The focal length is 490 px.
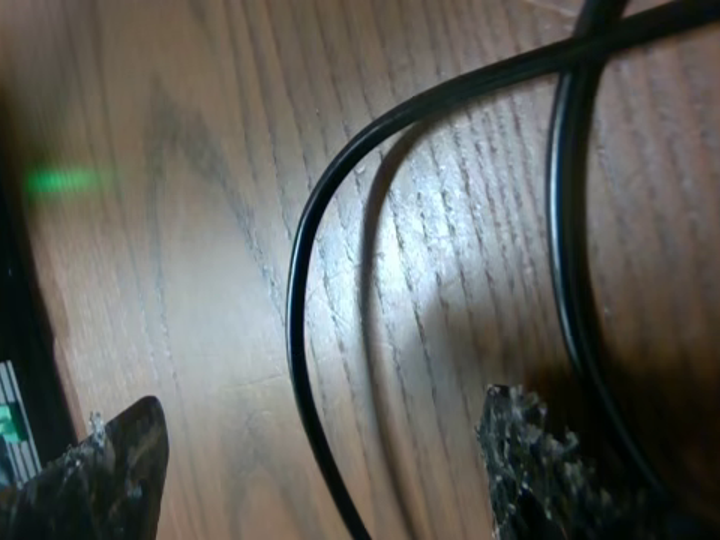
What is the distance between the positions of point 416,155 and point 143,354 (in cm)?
14.7

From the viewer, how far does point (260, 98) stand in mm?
130

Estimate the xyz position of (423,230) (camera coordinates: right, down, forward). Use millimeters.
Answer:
(14, -9, 109)

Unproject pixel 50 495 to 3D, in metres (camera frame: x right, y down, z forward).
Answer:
(-0.039, 0.028, 0.057)

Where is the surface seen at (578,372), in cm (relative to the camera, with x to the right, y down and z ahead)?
(4.1, 1.9, 9.6)

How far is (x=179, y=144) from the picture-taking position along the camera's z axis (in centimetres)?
15.5

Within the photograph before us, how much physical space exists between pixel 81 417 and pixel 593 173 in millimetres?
263

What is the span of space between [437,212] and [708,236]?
0.046 meters

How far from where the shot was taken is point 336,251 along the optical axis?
125 mm

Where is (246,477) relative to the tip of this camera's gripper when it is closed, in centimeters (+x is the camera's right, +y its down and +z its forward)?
(-3.0, 3.8, 7.2)

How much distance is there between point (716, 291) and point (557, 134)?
0.036 metres

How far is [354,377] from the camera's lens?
5.08 inches

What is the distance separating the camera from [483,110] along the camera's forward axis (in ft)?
0.319

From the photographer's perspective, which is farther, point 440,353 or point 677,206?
point 440,353

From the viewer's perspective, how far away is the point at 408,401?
12.0 centimetres

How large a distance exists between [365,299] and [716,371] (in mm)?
69

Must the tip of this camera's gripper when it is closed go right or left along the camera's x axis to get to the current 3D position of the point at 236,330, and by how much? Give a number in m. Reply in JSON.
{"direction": "left", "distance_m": 0.031}

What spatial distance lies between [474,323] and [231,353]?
86 mm

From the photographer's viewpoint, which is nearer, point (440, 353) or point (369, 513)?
point (440, 353)

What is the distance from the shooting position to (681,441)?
0.089 meters

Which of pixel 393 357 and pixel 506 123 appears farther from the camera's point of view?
pixel 393 357

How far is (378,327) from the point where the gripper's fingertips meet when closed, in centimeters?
3.7

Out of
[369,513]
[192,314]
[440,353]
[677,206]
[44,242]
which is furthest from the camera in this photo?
[44,242]

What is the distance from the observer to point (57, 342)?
24.7cm

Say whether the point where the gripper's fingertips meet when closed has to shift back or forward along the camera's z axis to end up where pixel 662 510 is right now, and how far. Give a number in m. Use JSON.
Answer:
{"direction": "back", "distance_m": 0.035}

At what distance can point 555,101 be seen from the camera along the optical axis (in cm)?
8.9

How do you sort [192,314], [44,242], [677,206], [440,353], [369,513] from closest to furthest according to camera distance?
[677,206] → [440,353] → [369,513] → [192,314] → [44,242]
